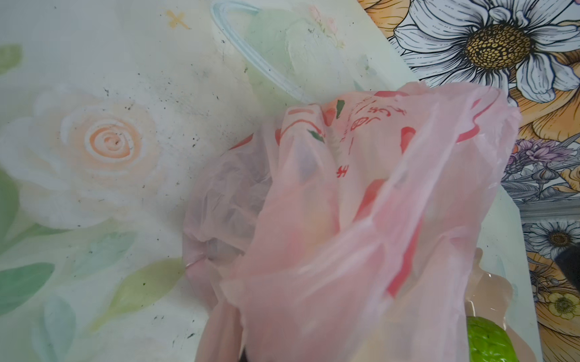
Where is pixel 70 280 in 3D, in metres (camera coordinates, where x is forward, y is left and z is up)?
(0.138, 0.141, -0.060)

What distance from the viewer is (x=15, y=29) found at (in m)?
0.141

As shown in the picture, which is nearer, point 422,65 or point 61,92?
point 61,92

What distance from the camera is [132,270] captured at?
15.7 centimetres

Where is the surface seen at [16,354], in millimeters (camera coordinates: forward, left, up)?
(121, 153, -91)

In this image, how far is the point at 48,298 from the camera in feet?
0.430

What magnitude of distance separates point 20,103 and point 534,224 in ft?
3.747

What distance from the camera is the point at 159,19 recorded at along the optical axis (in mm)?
202

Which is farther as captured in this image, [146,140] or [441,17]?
[441,17]

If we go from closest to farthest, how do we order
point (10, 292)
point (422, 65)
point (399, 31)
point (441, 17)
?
point (10, 292) → point (441, 17) → point (399, 31) → point (422, 65)

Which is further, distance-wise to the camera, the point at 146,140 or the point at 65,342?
the point at 146,140

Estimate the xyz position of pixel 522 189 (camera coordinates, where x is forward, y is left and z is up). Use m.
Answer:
(0.718, -0.692, -0.023)

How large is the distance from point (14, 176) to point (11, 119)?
3.6 cm

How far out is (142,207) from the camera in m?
0.168

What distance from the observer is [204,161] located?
0.660 feet

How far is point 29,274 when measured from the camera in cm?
12.8

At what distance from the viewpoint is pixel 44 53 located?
0.148 metres

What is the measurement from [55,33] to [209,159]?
14.3cm

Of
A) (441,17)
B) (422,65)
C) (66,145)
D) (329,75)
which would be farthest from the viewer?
(422,65)

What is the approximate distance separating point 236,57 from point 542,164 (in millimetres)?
816

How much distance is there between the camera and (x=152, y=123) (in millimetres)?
182

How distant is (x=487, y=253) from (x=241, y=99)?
0.610 m

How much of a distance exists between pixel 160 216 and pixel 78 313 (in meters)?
0.071
